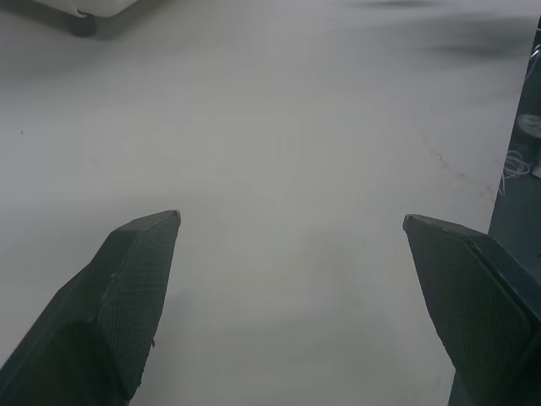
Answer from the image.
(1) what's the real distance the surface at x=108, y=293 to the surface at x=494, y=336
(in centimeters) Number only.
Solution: 7.1
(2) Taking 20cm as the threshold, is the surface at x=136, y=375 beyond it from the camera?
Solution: No
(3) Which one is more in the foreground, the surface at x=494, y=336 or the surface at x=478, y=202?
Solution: surface at x=494, y=336
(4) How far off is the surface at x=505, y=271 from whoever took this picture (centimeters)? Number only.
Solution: 6.3
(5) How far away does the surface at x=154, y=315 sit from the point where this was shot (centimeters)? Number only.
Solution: 7.9
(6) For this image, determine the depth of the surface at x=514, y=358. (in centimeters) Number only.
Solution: 5.8
